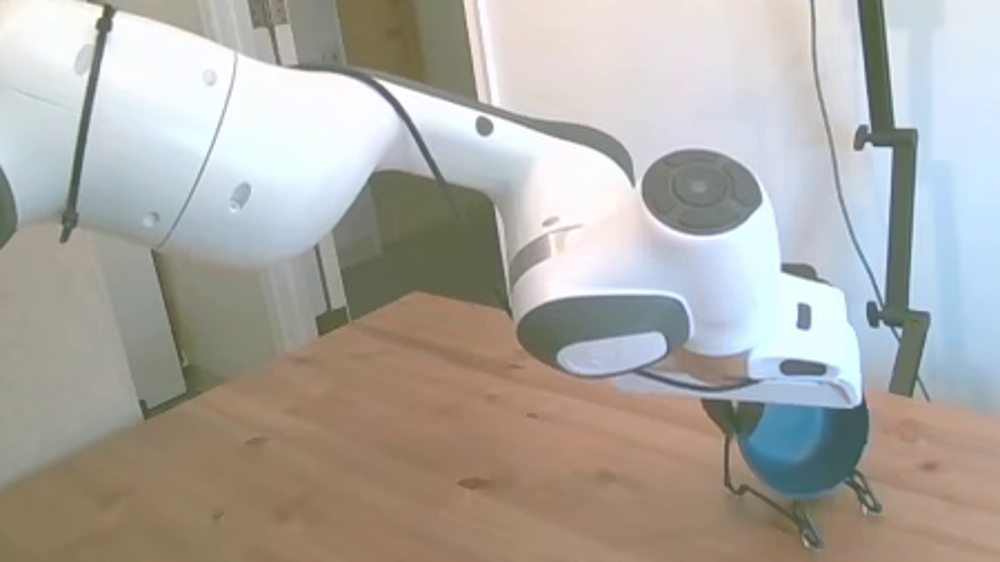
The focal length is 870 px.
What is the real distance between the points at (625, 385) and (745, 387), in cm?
9.6
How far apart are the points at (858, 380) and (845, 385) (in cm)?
1.0
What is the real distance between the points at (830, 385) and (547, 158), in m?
0.266
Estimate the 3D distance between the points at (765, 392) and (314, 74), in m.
0.410
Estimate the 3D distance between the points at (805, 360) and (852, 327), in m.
0.067
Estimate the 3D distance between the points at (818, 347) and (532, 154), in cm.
23.5
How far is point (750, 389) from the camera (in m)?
0.666
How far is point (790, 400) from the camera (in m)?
0.666
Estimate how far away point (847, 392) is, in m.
0.627
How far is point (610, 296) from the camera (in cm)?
52.3
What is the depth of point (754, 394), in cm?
67.0
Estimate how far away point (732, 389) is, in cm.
67.2
